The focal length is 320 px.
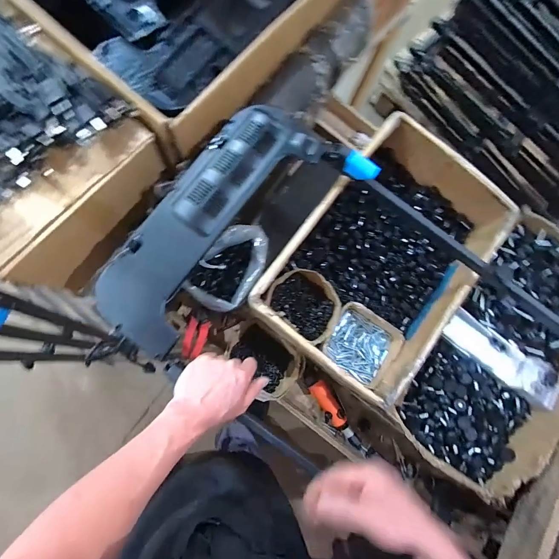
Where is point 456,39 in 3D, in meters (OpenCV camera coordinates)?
(0.735, -0.994, 1.319)

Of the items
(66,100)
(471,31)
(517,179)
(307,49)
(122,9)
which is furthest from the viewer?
(517,179)

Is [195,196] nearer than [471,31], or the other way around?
[195,196]

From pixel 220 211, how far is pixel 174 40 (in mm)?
310

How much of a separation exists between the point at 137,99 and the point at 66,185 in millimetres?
191

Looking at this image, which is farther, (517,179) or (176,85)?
(517,179)

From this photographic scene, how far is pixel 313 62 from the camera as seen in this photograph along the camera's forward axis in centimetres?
66.8

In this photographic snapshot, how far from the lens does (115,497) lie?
1.118 ft

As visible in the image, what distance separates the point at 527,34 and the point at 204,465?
1.802 m

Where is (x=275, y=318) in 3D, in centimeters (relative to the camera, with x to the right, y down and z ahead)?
(-0.7, 7.3, 59.6)

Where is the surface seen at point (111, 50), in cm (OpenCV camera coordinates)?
(-28.3, -38.6, 53.7)

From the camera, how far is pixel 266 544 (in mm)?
433

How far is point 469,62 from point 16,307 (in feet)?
5.922

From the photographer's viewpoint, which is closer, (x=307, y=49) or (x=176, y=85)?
(x=176, y=85)

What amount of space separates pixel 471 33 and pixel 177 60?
1.324m

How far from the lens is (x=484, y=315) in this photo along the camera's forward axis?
30.46 inches

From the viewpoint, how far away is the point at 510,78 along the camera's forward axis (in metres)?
1.304

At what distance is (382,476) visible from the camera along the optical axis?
40.2 centimetres

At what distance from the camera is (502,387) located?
2.404 feet

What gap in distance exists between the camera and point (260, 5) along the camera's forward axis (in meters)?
0.598

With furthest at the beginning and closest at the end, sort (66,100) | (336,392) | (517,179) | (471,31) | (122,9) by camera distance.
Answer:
(517,179)
(471,31)
(336,392)
(122,9)
(66,100)

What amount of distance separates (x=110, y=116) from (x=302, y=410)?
726 millimetres

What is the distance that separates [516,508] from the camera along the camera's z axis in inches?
28.82
